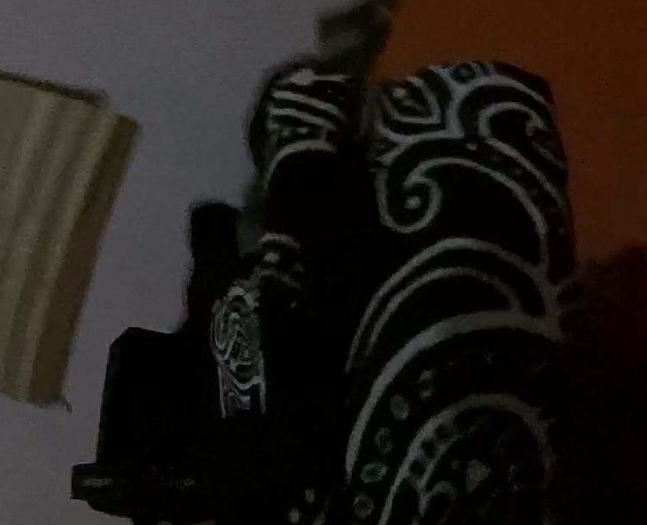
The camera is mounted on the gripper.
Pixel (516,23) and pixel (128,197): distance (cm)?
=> Somewhere around 86.4 cm.
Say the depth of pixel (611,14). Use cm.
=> The camera is 24.1 cm from pixel (611,14).
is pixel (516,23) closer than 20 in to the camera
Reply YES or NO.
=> YES
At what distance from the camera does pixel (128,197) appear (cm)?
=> Close to 102.8 cm.
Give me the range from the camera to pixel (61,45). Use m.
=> Pixel (61,45) sits about 0.996 m away.
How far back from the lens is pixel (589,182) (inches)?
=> It's 8.6 in away.
